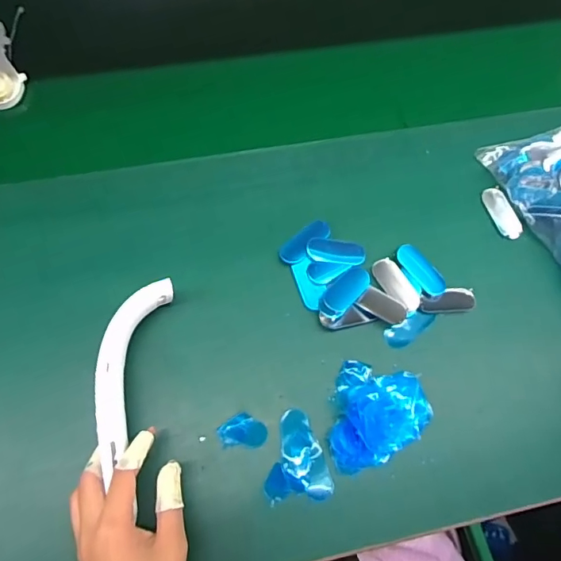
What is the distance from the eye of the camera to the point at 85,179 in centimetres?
45.4

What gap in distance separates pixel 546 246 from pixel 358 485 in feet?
0.993

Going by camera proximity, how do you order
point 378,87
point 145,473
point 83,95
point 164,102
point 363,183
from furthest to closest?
1. point 378,87
2. point 164,102
3. point 83,95
4. point 363,183
5. point 145,473

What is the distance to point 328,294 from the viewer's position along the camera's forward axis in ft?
1.483

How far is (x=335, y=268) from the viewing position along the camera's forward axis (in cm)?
46.3

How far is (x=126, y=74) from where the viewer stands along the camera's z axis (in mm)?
612

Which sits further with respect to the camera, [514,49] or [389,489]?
[514,49]

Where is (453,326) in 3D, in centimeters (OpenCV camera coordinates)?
(16.5, 4.4, 46.1)

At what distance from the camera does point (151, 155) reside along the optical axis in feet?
2.176

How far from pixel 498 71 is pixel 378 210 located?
343 millimetres

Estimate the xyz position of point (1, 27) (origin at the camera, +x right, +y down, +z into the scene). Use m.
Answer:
(-0.301, -0.274, 0.527)

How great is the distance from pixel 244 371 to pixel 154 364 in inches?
3.14

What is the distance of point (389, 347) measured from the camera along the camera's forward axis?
44.9 cm

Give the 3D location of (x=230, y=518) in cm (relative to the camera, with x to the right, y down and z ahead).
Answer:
(-4.1, 19.5, 39.7)

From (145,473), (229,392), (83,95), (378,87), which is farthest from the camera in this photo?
(378,87)

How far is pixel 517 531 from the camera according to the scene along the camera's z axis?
3.221ft

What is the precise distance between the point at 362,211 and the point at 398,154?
0.082 m

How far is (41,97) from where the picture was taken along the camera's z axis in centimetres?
54.9

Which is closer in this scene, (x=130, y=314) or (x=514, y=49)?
(x=130, y=314)

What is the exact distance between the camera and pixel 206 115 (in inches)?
27.15

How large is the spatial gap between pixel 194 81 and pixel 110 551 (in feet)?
1.865

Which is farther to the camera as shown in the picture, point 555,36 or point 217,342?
point 555,36

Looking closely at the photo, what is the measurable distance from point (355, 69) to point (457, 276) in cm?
39.6
